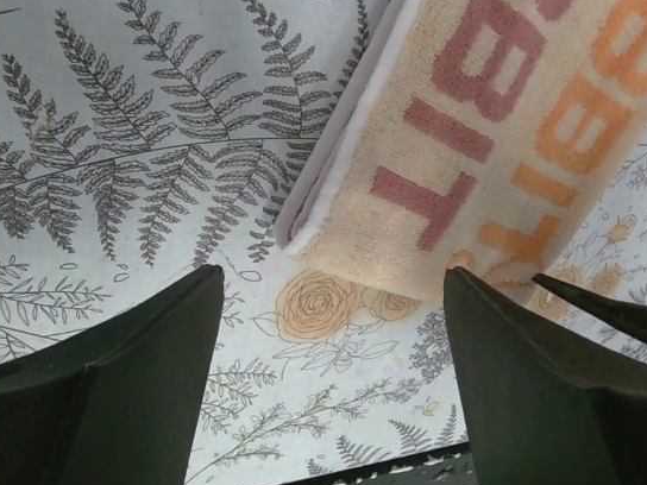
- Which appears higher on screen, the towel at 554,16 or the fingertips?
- The towel at 554,16.
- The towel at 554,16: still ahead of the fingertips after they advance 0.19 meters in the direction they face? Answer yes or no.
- no
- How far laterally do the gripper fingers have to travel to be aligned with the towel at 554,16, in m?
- 0.078 meters right.
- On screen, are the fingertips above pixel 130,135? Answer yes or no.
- No.
